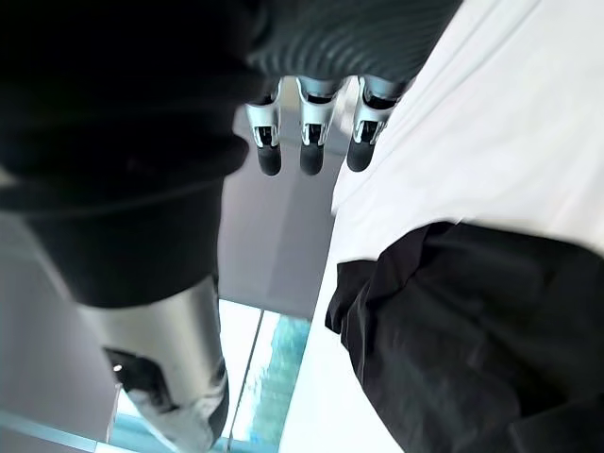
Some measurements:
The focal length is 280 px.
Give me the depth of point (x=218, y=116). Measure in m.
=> ~0.053 metres
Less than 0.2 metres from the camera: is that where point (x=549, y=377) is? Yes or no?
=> yes
